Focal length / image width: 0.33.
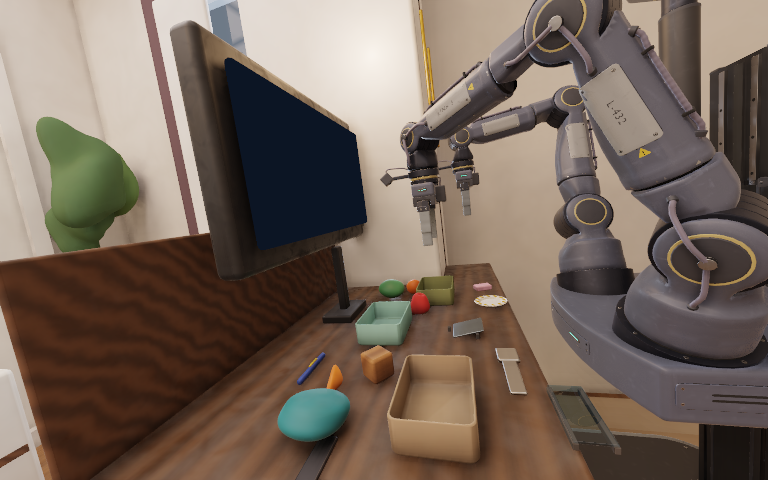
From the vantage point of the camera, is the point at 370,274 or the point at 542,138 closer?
the point at 370,274

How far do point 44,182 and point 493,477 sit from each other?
2573 millimetres

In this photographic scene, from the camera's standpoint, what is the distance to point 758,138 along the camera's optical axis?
0.459m

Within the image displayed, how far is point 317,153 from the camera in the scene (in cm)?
65.1

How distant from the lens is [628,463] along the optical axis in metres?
0.735

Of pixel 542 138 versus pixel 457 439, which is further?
pixel 542 138

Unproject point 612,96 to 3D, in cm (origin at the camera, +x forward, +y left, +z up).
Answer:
(33.9, -27.9, 17.5)

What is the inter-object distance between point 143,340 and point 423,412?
0.398m

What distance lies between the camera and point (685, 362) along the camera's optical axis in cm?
37.7

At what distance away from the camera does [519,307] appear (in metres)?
1.393

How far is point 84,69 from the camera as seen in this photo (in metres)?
1.865

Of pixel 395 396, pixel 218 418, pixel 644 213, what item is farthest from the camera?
pixel 644 213

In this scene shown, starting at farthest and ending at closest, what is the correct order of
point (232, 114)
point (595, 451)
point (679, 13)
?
1. point (595, 451)
2. point (679, 13)
3. point (232, 114)

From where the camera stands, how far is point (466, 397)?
0.375 metres

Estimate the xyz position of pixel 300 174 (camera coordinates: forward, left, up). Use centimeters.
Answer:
(57.1, 17.2, 13.5)

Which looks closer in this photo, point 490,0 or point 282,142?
point 282,142

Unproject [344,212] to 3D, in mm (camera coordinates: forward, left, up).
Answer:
(771, 110, 76)

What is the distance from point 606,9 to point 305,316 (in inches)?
31.78

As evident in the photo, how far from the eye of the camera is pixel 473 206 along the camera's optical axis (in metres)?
1.380

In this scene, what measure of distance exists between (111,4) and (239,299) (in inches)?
97.46

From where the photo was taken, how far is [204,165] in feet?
1.335

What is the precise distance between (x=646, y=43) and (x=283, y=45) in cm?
99.4

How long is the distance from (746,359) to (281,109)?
31.33 inches
